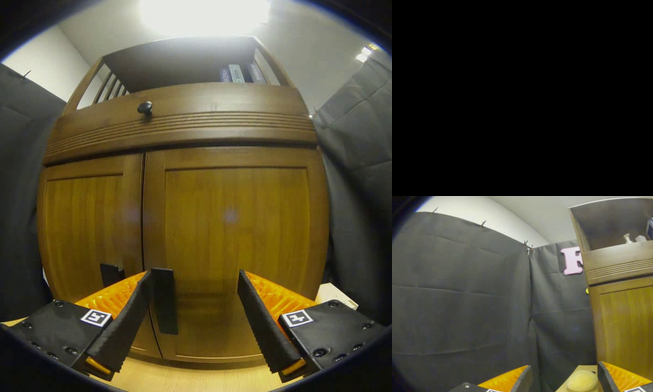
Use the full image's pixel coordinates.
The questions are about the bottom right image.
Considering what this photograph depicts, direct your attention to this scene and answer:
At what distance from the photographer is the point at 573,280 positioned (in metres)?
0.841

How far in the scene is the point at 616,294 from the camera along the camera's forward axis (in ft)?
1.002

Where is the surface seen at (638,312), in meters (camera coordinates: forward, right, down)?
(0.256, 0.342, 0.061)

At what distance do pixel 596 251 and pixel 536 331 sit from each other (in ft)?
2.722

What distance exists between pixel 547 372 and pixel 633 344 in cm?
90.3

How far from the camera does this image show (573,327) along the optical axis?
31.74 inches

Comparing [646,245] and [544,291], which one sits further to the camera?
[544,291]

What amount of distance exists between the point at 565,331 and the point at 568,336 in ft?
0.164

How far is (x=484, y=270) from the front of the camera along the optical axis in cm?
80.5

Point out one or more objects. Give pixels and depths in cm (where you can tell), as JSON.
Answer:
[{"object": "wooden shoe cabinet", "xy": [650, 316], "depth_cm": 23.1}, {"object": "pale yellow round sponge", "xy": [581, 380]}]

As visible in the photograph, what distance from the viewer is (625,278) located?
0.976 ft

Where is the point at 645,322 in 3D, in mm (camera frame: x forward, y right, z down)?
(240, 369, 97)

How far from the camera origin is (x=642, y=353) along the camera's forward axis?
0.763 ft

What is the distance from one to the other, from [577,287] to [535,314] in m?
0.417

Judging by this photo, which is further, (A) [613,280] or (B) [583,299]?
(B) [583,299]

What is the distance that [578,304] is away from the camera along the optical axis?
79.5 cm

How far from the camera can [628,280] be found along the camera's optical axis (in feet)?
0.953
